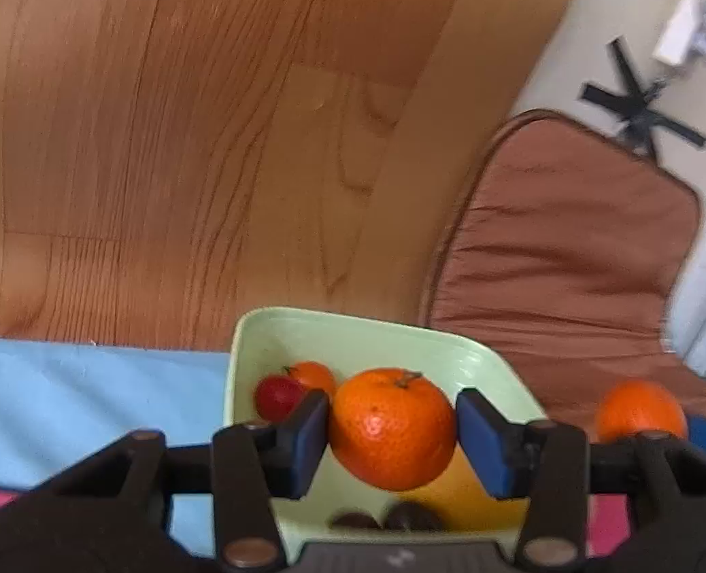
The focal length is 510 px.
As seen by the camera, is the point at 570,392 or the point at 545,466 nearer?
the point at 545,466

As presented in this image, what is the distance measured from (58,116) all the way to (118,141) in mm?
45

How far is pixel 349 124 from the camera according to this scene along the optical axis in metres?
0.34

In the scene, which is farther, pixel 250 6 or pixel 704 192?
pixel 704 192

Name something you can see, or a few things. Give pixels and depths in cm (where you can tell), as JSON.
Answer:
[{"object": "small orange fruit", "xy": [313, 374], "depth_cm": 30.6}, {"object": "yellow fruit", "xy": [466, 486]}, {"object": "green basin", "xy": [388, 343], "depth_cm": 33.4}, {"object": "brown cushion", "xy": [565, 251], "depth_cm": 45.4}, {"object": "mandarin", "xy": [393, 428], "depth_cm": 14.0}, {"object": "red tomato", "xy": [279, 397], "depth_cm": 28.0}]

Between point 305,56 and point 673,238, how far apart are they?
1.577 feet

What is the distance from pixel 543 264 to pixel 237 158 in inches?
11.53

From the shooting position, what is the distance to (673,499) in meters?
0.06

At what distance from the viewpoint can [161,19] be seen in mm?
258

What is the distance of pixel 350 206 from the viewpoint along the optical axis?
38.6 centimetres

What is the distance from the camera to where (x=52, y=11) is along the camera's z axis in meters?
0.23

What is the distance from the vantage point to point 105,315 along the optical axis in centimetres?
33.6

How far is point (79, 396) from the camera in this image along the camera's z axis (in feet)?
0.85

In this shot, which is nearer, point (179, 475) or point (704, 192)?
point (179, 475)

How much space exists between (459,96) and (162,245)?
0.24m

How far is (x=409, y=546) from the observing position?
0.197 ft

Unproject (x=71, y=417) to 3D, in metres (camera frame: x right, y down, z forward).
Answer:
(-0.158, 0.072, 0.244)

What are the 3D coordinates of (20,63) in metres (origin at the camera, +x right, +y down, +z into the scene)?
(-0.210, -0.135, 0.242)
